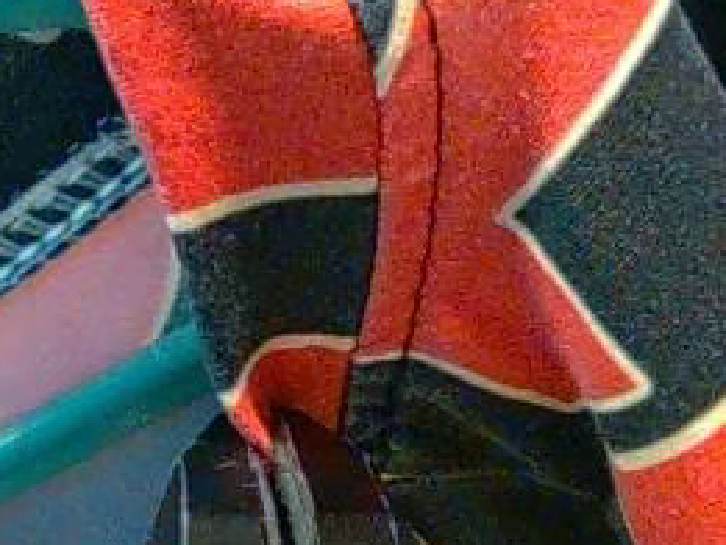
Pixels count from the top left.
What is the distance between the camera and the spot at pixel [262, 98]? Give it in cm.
I'd say 8.1 cm.
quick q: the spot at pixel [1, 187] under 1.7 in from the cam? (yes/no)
no
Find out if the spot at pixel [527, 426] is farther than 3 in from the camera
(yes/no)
yes
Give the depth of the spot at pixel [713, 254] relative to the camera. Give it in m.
I'd estimate 0.088 m.
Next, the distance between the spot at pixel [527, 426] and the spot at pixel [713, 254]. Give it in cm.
Straight line: 2.4 cm.
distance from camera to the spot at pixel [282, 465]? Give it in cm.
Close to 8.7 cm.
